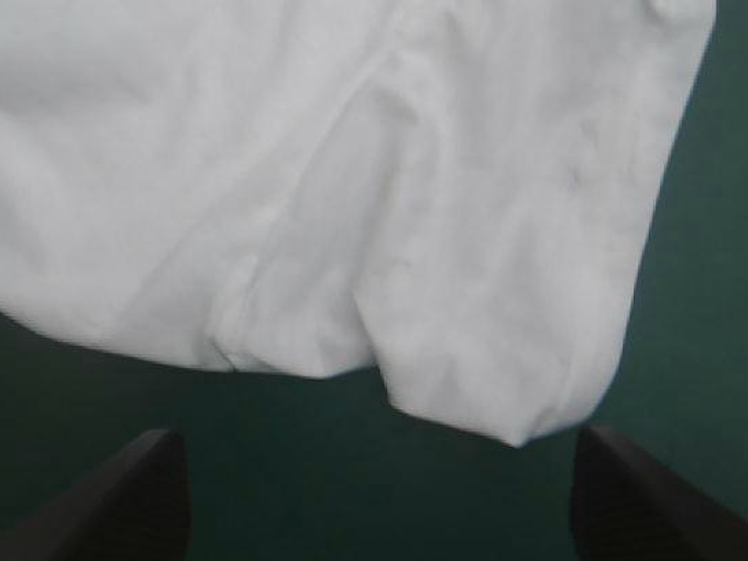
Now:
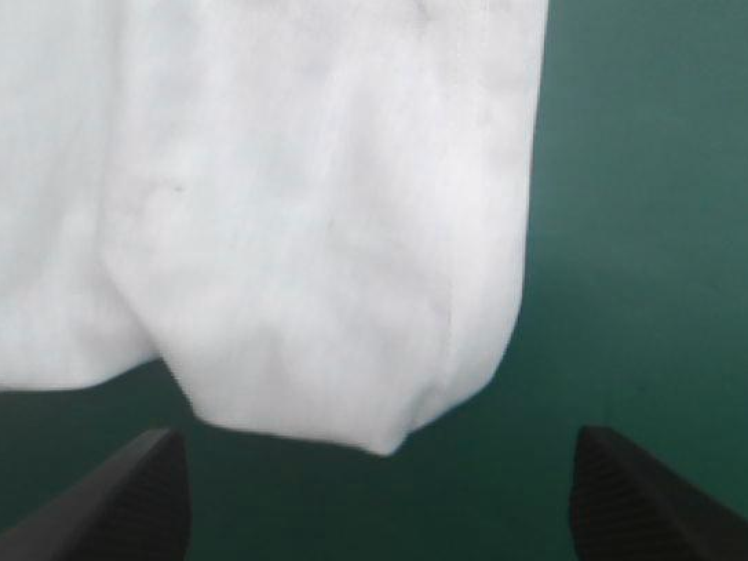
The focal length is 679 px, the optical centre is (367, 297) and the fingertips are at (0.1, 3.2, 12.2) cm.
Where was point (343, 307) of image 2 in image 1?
[498, 351]
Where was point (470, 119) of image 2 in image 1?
[599, 247]
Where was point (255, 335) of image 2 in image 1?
[438, 359]
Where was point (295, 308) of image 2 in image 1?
[466, 346]
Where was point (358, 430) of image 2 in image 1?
[499, 428]
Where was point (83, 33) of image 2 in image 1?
[367, 171]
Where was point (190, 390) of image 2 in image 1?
[391, 388]
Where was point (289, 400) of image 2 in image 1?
[455, 403]
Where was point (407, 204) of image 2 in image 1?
[549, 293]
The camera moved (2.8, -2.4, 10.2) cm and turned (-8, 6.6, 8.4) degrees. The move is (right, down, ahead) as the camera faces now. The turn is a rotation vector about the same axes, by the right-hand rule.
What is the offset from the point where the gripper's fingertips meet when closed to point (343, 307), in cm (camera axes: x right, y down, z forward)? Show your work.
Same point in image 1: (498, 351)
Lens distortion: small
Without the rotation = (498, 351) rotated by (8, -6.6, -8.4) degrees = (418, 242)
Parallax in x = 418 - 343 = 75 px
Pixels from centre = 418 - 367 = 51 px
Depth = (focal length * move right - pixels from centre * move ahead) / parallax = (679 * 2.8 - 51 * 10.2) / 75 = (1901.2 - 520.2) / 75 = 1381 / 75 = 18.4 cm
Right of the camera = (x - centre x) * depth / focal length = (343 - 367) * 18.4 / 679 = -0.7 cm
Down from the camera = (y - centre y) * depth / focal length = (307 - 297) * 18.4 / 679 = 0.3 cm
From the fingertips = (right, down, depth) - fingertips = (-0.7, 0.3, 18.4) - (0.1, 3.2, 12.2) = (-0.8, -2.9, 6.2) cm
Would closing now pinch that exact spot? no
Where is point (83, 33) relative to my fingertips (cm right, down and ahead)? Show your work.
Same point in image 1: (367, 171)
Lens distortion: small
Without the rotation = (367, 171) rotated by (8, -6.6, -8.4) degrees = (261, 76)
Parallax in x = 261 - 83 = 178 px
Pixels from centre = 261 - 367 = -106 px
Depth = (focal length * move right - pixels from centre * move ahead) / parallax = (679 * 2.8 - (-106) * 10.2) / 178 = (1901.2 - (-1081.2)) / 178 = 2982.4 / 178 = 16.8 cm
Right of the camera = (x - centre x) * depth / focal length = (83 - 367) * 16.8 / 679 = -7.0 cm
Down from the camera = (y - centre y) * depth / focal length = (33 - 297) * 16.8 / 679 = -6.5 cm
From the fingertips = (right, down, depth) - fingertips = (-7.0, -6.5, 16.8) - (0.1, 3.2, 12.2) = (-7.1, -9.7, 4.6) cm
Would closing now pinch that exact spot? no
